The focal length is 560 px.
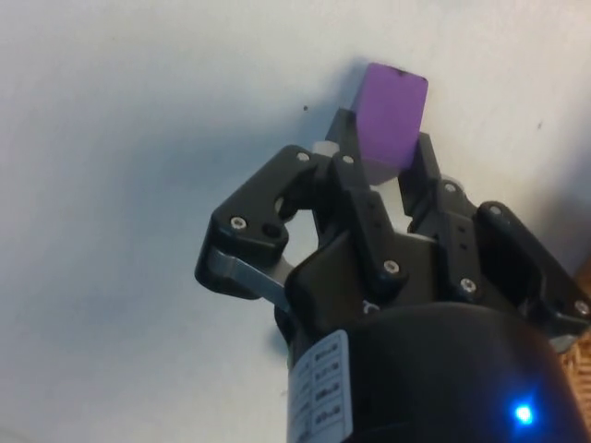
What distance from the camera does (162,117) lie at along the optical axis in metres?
0.279

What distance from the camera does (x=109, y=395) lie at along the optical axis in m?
0.415

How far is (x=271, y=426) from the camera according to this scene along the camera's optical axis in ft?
1.427

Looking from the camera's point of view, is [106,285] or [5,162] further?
[106,285]

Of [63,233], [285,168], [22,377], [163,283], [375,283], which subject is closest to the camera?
[375,283]

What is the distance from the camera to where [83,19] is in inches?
9.90

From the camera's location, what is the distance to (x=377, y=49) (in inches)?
10.06

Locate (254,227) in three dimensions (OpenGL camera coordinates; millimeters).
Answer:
(-12, 1, -155)

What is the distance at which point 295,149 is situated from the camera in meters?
0.196

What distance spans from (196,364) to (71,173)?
161 mm

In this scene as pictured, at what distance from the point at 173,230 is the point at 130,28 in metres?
0.113

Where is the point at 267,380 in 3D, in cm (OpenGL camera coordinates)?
(-2.1, -10.7, -40.1)

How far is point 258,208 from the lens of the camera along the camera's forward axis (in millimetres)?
163

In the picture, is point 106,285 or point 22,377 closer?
point 106,285

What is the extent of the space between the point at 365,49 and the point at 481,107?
0.210 feet

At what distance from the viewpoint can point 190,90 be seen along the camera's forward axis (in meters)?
0.270

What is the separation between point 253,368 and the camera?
1.290 feet

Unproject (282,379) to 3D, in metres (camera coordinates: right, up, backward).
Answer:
(-0.011, -0.106, -0.401)

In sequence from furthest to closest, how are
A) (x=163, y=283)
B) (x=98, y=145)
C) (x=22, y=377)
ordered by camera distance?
(x=22, y=377) > (x=163, y=283) > (x=98, y=145)

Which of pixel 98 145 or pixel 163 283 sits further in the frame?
pixel 163 283

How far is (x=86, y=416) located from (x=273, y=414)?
143 mm

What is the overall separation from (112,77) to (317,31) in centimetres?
9.9

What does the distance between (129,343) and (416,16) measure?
27.2 centimetres
